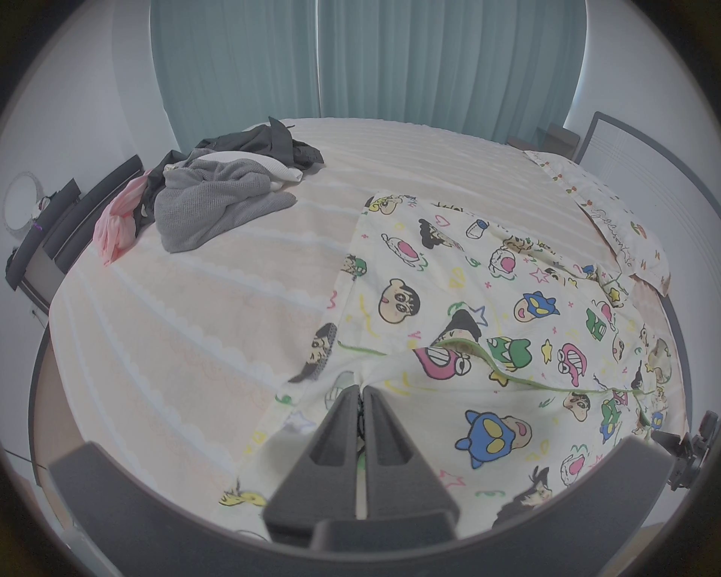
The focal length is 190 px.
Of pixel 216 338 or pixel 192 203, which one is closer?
pixel 216 338

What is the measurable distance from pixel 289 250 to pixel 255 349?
119 mm

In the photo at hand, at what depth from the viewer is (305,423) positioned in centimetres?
11.9

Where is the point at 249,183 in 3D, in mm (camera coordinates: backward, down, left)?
(-248, -158, 166)

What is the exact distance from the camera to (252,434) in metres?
0.113

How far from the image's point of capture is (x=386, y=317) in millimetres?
167

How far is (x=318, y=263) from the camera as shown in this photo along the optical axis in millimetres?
205

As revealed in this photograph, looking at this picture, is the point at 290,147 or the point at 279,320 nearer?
the point at 279,320

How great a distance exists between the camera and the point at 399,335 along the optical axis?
6.21 inches

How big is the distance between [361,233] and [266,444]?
0.228m

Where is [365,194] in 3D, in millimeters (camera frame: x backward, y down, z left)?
(-300, -154, -10)

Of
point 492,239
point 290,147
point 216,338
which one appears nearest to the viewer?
point 216,338

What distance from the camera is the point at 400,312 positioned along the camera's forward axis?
168 mm

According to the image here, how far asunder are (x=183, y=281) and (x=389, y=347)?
26.1cm

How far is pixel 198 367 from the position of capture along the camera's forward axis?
0.139 m

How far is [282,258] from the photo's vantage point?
0.703 feet

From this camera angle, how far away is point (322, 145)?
0.484m

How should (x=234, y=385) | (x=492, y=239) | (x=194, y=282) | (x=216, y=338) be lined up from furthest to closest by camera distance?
1. (x=492, y=239)
2. (x=194, y=282)
3. (x=216, y=338)
4. (x=234, y=385)

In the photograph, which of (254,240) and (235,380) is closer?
(235,380)

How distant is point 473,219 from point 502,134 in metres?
1.391

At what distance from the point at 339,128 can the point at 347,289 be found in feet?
2.626

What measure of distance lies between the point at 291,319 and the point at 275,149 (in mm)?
317

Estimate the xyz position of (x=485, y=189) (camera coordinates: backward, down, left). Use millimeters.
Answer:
(-344, -211, -270)
